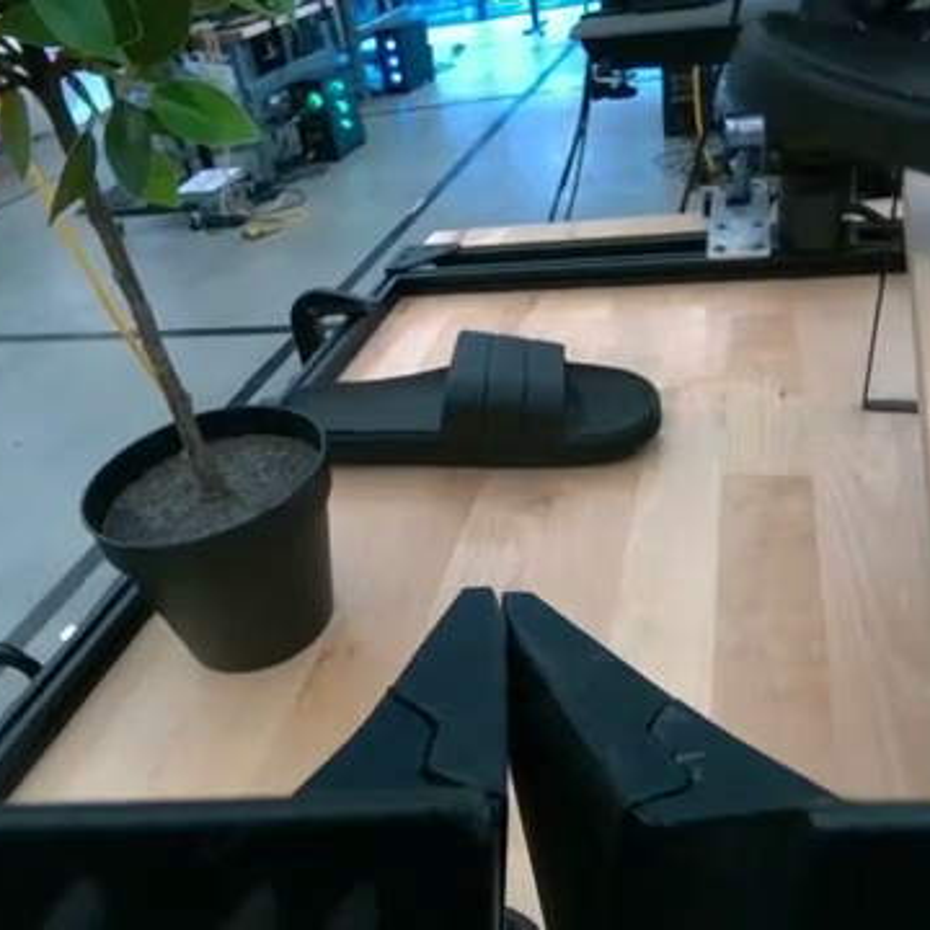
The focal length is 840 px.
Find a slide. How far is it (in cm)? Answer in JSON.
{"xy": [481, 409], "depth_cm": 51.0}
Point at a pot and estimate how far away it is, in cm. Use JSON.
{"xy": [215, 528], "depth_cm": 38.2}
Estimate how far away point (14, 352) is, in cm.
327.5
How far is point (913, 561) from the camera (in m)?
0.402
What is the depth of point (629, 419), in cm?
50.8
